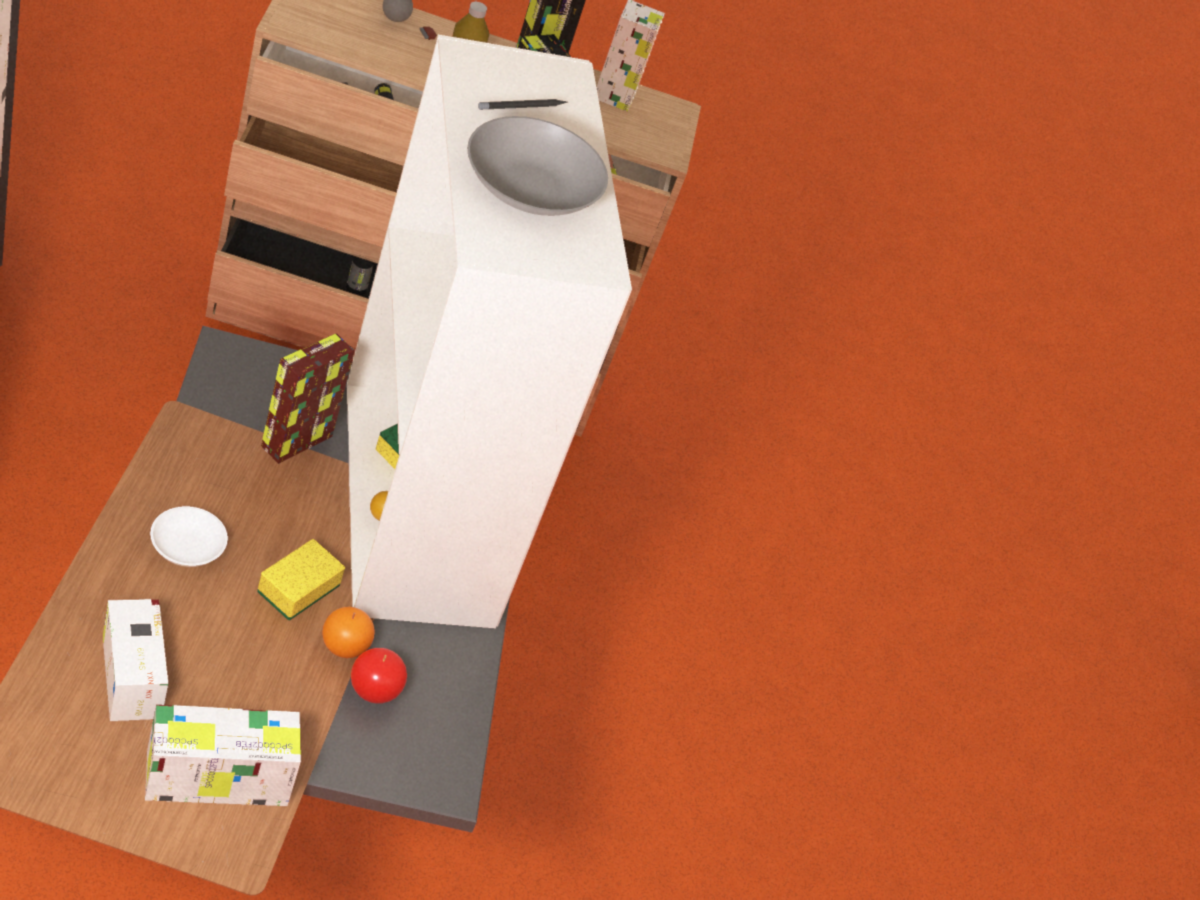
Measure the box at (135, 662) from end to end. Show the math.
Real size ≈ 14.1 cm
Endpoints: (130, 600), (140, 719)
Size in pixels = √((140 - 130)² + (719 - 600)²) = 119 px
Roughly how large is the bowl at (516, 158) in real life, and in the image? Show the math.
Real size ≈ 16.0 cm
Endpoints: (469, 139), (603, 193)
Size in pixels = √((603 - 469)² + (193 - 139)²) = 144 px
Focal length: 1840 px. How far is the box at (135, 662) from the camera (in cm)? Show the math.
Depth = focal length · real size / size in pixels = 1840 · 14.1 / 119 = 218.0 cm
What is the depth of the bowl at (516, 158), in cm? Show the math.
Depth = focal length · real size / size in pixels = 1840 · 16.0 / 144 = 204.4 cm
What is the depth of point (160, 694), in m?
2.15
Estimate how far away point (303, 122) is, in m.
3.35
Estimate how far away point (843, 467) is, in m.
4.04
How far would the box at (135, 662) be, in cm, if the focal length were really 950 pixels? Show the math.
Depth = focal length · real size / size in pixels = 950 · 14.1 / 119 = 112.6 cm
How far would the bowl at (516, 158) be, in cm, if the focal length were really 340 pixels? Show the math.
Depth = focal length · real size / size in pixels = 340 · 16.0 / 144 = 37.8 cm
